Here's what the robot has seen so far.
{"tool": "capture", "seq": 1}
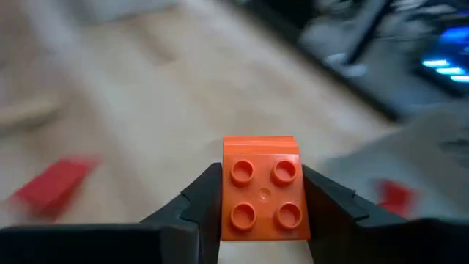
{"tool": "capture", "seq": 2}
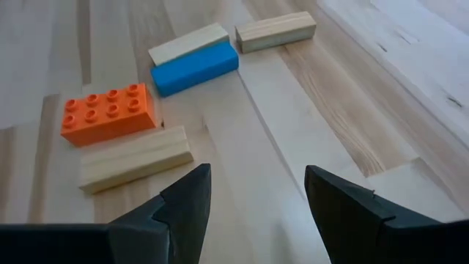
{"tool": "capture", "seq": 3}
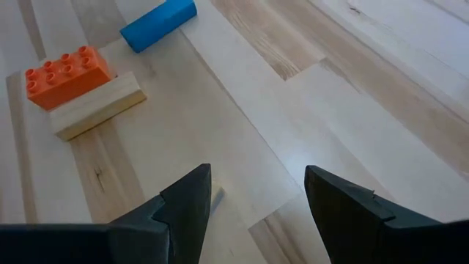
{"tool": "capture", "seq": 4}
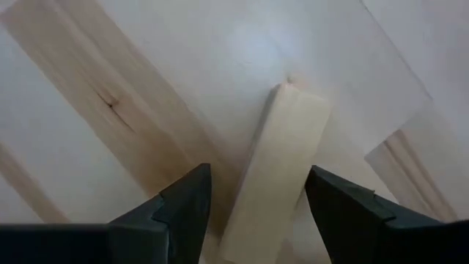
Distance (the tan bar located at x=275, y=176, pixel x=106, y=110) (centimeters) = 8.0
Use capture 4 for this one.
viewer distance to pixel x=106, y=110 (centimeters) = 10.6
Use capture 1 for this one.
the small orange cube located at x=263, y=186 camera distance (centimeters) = 8.7
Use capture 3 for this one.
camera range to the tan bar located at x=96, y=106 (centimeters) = 19.0
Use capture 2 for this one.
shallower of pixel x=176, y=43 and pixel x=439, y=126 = pixel x=439, y=126
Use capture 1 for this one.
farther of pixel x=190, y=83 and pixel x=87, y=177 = pixel x=190, y=83
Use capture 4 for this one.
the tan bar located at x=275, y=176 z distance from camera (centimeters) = 9.8
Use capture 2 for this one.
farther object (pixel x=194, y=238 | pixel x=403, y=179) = pixel x=403, y=179
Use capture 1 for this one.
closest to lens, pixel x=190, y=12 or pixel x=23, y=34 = pixel x=23, y=34
